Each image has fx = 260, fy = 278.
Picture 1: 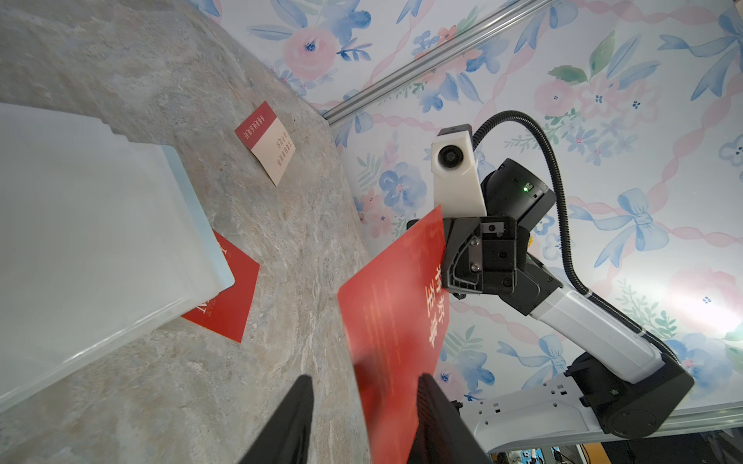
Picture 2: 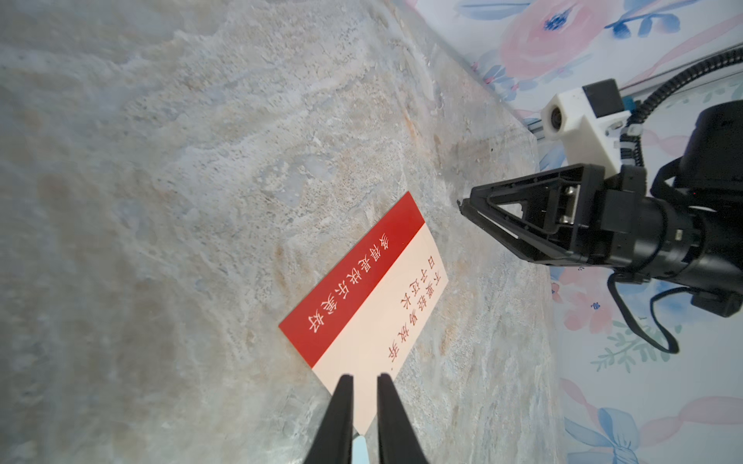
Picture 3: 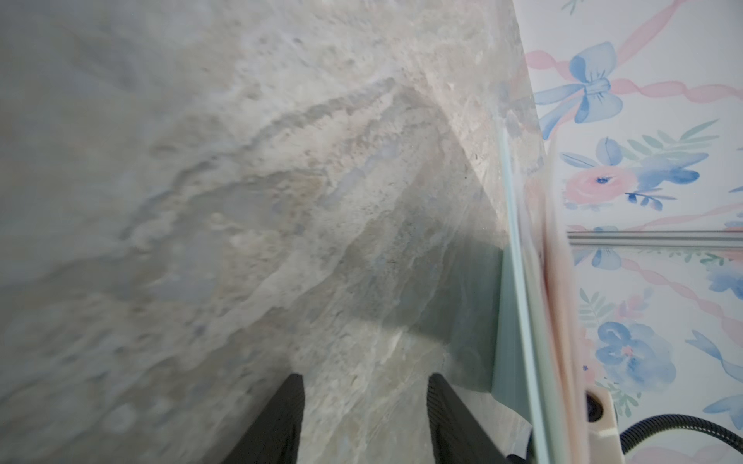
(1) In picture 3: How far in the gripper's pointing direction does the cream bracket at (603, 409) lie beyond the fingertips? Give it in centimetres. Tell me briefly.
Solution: It's 5.8 cm.
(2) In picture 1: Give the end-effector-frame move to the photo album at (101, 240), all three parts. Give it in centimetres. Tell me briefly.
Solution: It's 19.0 cm left, 0.2 cm up and 10.2 cm forward.
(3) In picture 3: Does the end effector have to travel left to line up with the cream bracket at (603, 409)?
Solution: no
